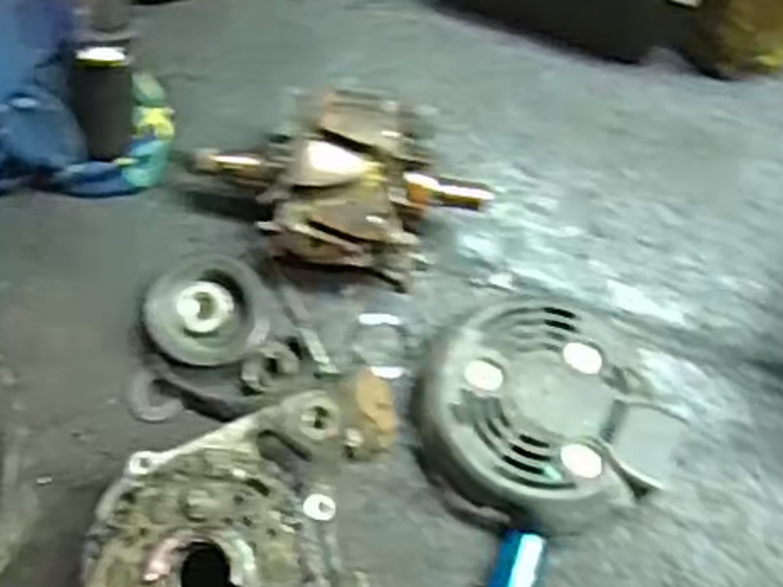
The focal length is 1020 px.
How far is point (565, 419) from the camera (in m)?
0.47
